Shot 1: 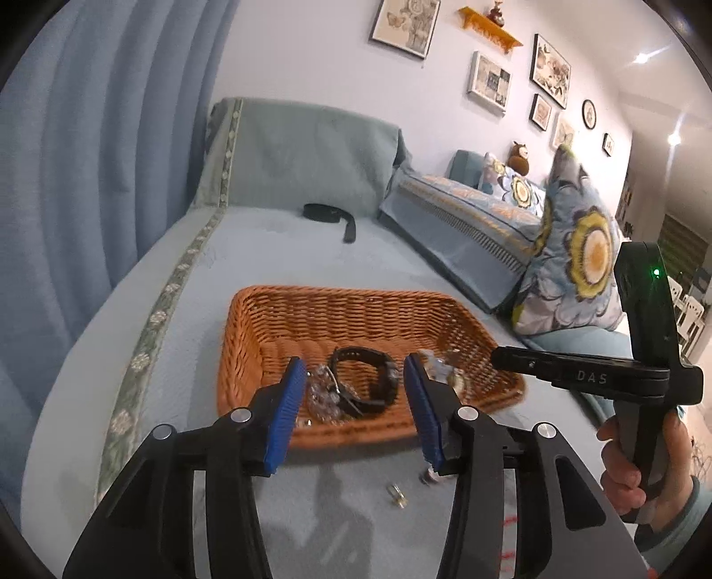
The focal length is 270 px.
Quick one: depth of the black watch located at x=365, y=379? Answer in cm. 27.4 cm.
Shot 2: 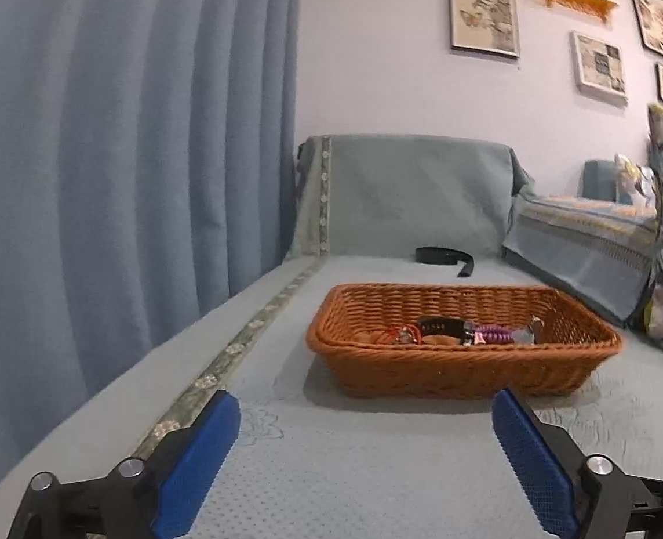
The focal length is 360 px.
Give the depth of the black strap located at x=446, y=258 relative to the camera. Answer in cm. 106.5 cm.
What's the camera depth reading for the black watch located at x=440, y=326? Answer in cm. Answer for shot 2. 33.5 cm.
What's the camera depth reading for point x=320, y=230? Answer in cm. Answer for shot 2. 123.5 cm.
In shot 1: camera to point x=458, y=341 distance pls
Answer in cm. 33.9 cm.
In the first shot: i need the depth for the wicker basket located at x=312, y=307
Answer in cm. 31.9 cm.
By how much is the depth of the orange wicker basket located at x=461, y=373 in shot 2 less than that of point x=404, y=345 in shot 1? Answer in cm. 7.6 cm.
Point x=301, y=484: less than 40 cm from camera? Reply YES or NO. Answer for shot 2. YES.
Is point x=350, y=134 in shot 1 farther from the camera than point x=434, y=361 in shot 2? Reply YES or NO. YES.
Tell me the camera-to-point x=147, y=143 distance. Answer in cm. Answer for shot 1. 44.2 cm.
